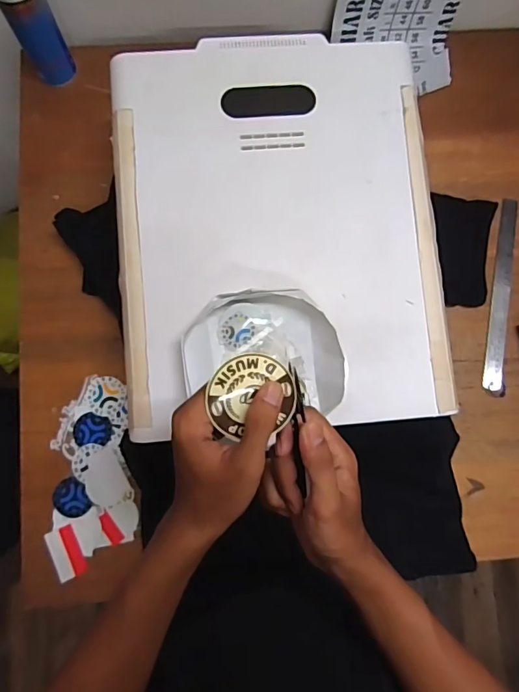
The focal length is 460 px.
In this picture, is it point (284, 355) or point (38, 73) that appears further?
point (38, 73)

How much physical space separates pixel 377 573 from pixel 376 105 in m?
0.555

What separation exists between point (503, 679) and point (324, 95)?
1739 mm

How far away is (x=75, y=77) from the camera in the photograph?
0.785 metres

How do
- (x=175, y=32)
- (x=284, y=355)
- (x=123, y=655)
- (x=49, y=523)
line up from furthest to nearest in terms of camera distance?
(x=175, y=32) → (x=49, y=523) → (x=284, y=355) → (x=123, y=655)

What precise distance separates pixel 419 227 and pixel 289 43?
306mm

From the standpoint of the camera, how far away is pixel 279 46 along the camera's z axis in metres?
0.616

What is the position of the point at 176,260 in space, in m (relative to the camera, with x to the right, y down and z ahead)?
(-0.103, -0.107, 0.573)

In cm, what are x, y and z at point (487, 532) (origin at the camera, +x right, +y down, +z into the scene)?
(36.2, 29.6, 73.0)

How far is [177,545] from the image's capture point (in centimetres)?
33.8

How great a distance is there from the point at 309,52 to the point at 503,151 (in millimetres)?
413

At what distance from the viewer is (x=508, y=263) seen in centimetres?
76.6

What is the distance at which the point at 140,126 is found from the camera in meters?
0.589

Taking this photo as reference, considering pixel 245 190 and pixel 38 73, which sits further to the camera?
pixel 38 73

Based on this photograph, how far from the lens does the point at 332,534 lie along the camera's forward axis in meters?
0.339

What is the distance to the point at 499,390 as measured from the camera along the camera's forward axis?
0.732 metres

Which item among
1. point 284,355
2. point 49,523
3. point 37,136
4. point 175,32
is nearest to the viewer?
point 284,355

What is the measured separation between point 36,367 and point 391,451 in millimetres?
556

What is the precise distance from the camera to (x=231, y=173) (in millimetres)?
589

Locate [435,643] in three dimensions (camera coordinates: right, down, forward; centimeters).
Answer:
(13.7, 23.2, 35.8)

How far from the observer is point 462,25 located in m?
0.816

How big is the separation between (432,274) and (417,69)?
453 millimetres

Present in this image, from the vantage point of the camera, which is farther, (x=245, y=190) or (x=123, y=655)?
(x=245, y=190)
